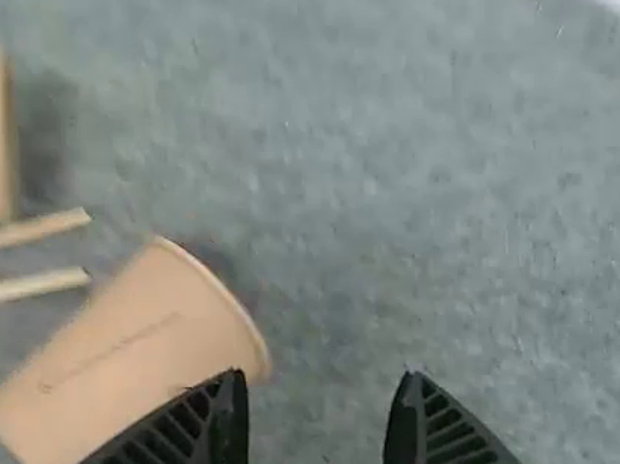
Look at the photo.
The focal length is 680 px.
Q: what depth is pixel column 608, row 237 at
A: 41.9 centimetres from the camera.
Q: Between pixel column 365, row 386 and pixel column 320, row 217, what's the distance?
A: My estimate is 9.0 centimetres.
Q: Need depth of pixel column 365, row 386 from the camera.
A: 32.0 centimetres from the camera.
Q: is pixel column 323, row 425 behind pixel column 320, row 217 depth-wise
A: no
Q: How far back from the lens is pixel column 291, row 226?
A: Depth: 34.6 centimetres.
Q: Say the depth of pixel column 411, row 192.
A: The depth is 38.2 centimetres.
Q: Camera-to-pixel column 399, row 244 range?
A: The depth is 36.3 centimetres.
